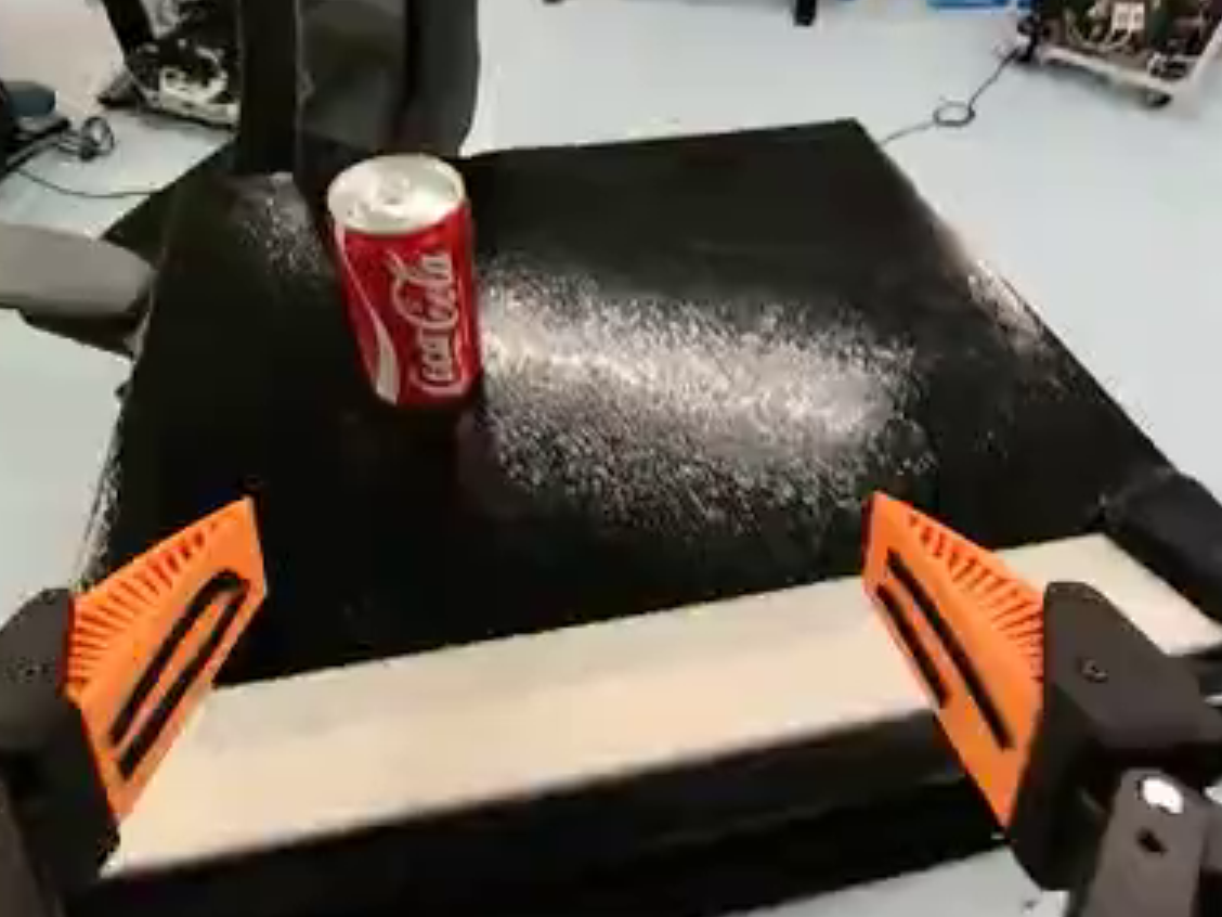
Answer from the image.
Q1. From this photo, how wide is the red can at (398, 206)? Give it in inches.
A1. Approx. 2.3 in

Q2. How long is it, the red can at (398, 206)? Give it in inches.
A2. Approx. 4.9 in

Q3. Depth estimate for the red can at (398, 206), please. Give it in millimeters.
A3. Approx. 326 mm

